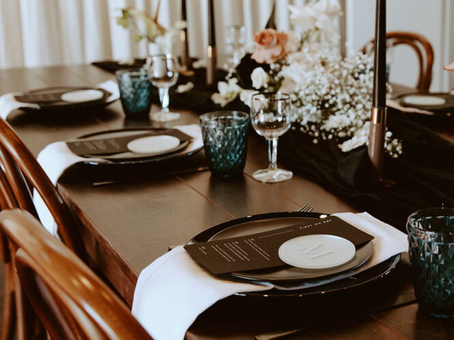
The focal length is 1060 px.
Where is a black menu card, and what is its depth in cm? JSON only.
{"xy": [265, 246], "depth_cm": 140.7}
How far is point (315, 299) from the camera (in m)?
1.316
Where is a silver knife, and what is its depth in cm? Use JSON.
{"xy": [294, 331], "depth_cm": 124.8}
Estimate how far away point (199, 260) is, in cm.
135.3
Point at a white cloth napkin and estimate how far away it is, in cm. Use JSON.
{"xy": [201, 289], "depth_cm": 129.2}
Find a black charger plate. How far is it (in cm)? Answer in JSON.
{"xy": [283, 222], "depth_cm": 153.7}
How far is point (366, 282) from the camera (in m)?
1.321
